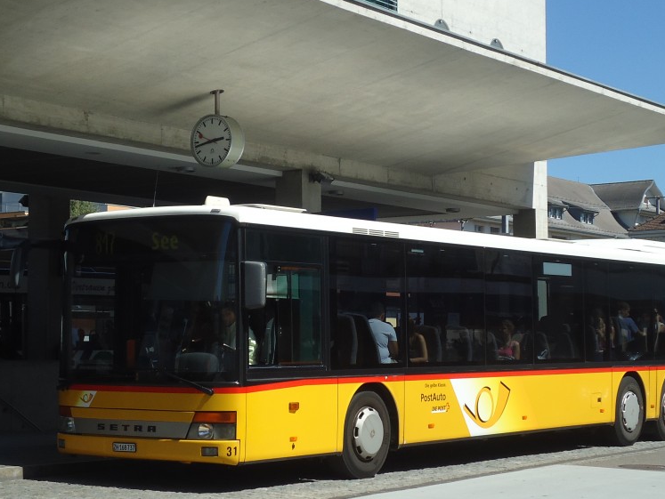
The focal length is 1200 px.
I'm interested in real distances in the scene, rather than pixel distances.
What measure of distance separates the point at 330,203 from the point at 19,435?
9893mm

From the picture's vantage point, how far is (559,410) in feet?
55.0

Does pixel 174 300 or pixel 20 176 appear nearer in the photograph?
pixel 174 300

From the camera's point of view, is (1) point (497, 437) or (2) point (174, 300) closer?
(2) point (174, 300)

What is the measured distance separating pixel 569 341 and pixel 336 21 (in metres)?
5.66

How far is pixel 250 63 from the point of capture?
16.3 metres

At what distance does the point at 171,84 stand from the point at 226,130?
1.03 metres

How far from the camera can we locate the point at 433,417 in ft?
47.6

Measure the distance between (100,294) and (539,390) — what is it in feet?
21.6

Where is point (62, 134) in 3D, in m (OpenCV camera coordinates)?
(-3.82, -1.63, 17.04)

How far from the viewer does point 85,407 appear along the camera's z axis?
1281cm

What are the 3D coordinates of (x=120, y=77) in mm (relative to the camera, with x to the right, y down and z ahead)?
(-2845, -2306, 16158)

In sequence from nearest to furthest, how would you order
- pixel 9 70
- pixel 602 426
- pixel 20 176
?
pixel 9 70, pixel 602 426, pixel 20 176

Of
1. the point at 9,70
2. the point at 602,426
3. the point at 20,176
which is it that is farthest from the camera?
the point at 20,176

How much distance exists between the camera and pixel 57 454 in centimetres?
1528

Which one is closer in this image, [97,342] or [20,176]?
[97,342]

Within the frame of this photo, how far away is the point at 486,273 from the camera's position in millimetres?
15664

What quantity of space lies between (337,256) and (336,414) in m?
1.74

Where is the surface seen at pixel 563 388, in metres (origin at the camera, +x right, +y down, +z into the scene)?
(3.24, 1.95, 16.86)

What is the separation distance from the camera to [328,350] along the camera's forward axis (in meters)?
13.1

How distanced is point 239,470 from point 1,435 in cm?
541

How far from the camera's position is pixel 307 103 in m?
18.5

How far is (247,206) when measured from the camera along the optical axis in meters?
12.7
